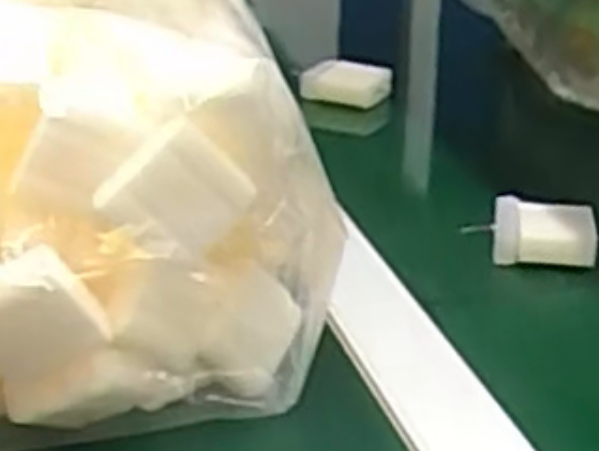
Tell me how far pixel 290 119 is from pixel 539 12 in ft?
2.639

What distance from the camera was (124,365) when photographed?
413 mm

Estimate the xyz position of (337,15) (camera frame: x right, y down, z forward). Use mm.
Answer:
(53, -295, 1687)

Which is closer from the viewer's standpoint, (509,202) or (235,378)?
(235,378)

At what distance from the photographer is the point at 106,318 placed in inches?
16.20

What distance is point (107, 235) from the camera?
0.395m

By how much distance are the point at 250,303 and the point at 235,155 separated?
5.7 cm

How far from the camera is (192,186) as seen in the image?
396 mm

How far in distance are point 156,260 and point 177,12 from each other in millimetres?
89

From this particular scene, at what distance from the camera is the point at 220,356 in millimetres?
436

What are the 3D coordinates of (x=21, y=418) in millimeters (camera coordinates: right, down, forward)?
(-95, 66, 414)

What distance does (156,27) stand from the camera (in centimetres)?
40.6

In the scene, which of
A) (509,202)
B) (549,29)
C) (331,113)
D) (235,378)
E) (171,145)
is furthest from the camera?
(549,29)

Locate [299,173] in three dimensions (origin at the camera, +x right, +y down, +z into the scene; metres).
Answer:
(0.000, -0.019, 0.448)

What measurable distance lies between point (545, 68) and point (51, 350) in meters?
0.877

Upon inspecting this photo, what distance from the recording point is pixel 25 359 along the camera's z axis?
1.314 ft

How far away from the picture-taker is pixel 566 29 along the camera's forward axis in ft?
3.711

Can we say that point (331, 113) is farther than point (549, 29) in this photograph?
No

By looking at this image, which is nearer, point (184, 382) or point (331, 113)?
point (184, 382)

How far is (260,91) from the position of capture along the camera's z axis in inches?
16.13

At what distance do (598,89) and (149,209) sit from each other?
2.681 feet

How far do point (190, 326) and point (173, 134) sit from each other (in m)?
0.072

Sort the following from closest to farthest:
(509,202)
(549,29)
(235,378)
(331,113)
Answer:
(235,378)
(509,202)
(331,113)
(549,29)
